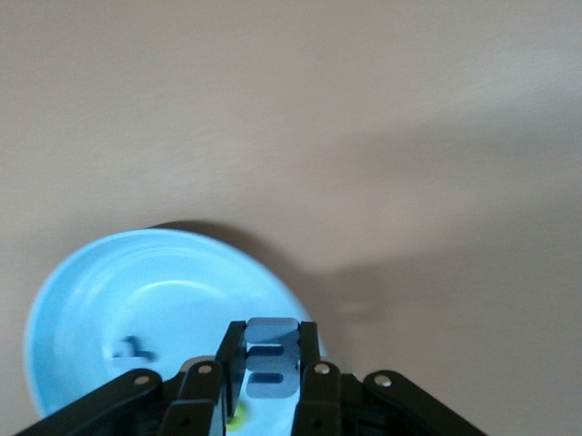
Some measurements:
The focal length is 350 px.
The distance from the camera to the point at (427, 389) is 22.8 cm.
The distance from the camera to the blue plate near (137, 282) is 23.5 cm.
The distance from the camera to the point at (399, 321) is 22.3 cm.
